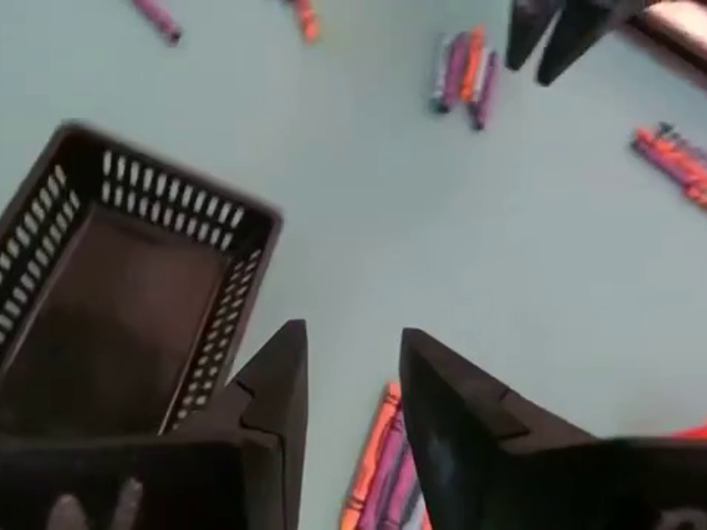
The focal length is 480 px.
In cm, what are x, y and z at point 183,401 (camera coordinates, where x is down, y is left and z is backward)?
(7.1, 8.9, -24.1)

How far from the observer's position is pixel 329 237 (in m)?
0.313

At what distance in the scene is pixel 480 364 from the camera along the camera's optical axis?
33.0 centimetres

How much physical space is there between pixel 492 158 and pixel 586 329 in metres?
0.151

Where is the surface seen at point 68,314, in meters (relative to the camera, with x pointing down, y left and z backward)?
(0.025, 0.147, -0.233)

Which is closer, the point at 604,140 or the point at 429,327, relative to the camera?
the point at 429,327

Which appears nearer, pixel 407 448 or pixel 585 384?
pixel 407 448

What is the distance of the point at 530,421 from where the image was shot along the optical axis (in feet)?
0.215

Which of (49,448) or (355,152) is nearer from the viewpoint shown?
(49,448)

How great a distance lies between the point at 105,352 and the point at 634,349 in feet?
1.253

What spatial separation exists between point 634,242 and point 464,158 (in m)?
0.175

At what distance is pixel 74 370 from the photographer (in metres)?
0.227

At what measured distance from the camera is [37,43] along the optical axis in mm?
273

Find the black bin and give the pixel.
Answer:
[74,311]

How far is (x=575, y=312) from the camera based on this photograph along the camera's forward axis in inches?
14.92

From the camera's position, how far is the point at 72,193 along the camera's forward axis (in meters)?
0.232

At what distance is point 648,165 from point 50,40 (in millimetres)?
508

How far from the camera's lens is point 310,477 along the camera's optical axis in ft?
0.851
